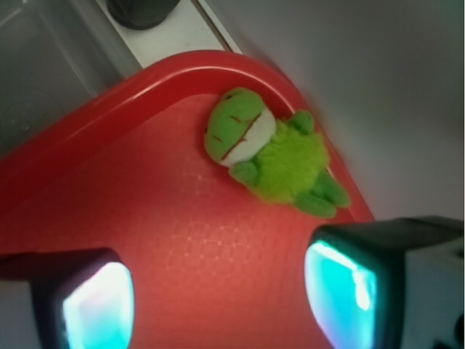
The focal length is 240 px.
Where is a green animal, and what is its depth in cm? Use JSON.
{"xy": [278, 158], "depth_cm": 10.4}
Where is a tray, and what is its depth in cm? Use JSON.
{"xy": [120, 177], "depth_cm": 11.8}
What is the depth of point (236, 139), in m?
0.10
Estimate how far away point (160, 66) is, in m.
0.11
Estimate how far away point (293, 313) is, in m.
0.14
